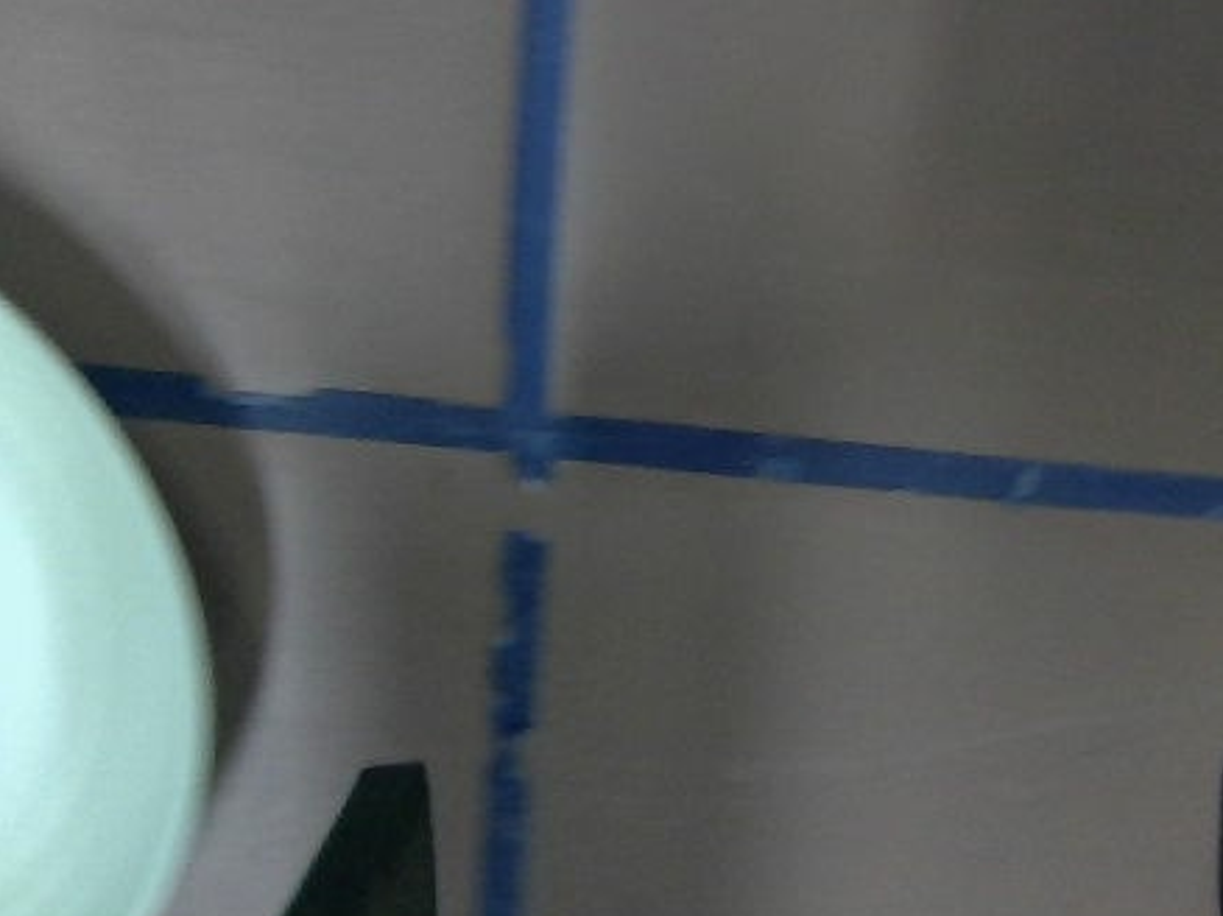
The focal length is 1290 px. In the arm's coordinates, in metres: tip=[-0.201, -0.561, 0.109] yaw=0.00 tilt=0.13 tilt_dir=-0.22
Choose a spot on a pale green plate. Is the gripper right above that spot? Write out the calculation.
Pale green plate: at (12, 649)
Where the gripper would land: (710, 528)
Error right in the image ~ -0.141 m
Error up in the image ~ -0.016 m
Image right, in the arm's axes = (cos(yaw), sin(yaw)) = (cos(0.00), sin(0.00)) = (1.000, 0.000)
Image up, in the arm's axes = (-sin(yaw), cos(yaw)) = (0.000, 1.000)
Move = error right * image right + error up * image up = -0.141 * (1.000, 0.000) + (-0.016) * (0.000, 1.000) = (-0.141, -0.016) m
Goal = tip + move = (-0.201, -0.561) + (-0.141, -0.016) = (-0.342, -0.577) m
Length of the move = sqrt((-0.141)**2 + (-0.016)**2) = 0.142 m
Lined up (within 0.02 m)? 0.142 >= 0.02, so no
